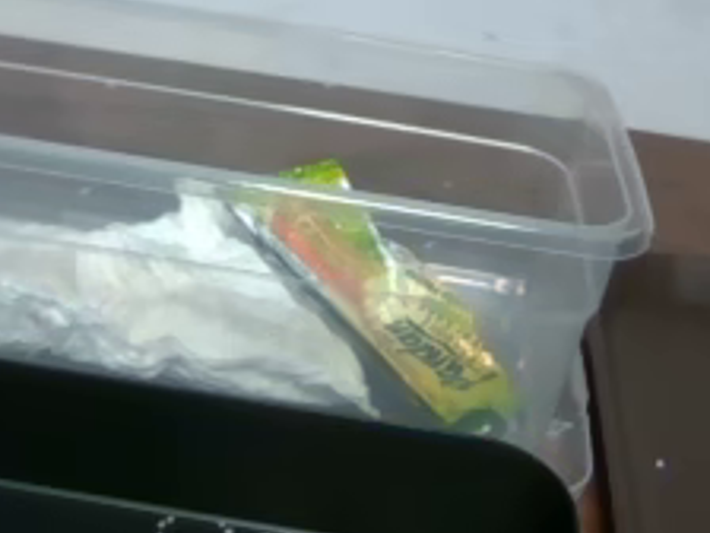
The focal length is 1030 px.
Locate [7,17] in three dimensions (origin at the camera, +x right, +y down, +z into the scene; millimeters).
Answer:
(-138, -99, 403)

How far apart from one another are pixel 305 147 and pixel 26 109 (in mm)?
115

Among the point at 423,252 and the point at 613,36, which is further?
the point at 613,36

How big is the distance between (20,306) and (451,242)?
14.1 cm

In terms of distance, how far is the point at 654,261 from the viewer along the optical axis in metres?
0.464

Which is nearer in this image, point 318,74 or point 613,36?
point 318,74

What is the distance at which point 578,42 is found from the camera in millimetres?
588

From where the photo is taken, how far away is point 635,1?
22.53 inches

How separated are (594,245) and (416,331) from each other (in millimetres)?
64

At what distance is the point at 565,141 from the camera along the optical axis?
38.8 centimetres

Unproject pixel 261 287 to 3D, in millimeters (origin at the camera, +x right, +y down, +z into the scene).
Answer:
(-29, 6, 323)

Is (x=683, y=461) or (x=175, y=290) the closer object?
(x=175, y=290)

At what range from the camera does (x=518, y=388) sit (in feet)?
1.059

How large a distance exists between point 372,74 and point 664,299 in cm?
16.7

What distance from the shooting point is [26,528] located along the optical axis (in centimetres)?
30.3

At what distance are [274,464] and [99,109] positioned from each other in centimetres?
18.0

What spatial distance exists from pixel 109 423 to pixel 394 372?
0.093 meters

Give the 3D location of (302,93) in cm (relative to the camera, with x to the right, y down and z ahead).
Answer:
(-2.1, -6.8, 40.6)

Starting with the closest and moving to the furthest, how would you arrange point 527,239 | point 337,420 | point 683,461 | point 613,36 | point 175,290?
point 527,239
point 337,420
point 175,290
point 683,461
point 613,36

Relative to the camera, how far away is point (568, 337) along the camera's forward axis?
0.312 meters

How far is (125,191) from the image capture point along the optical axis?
0.299 m

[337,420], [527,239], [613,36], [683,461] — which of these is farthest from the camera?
[613,36]

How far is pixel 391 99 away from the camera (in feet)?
1.327
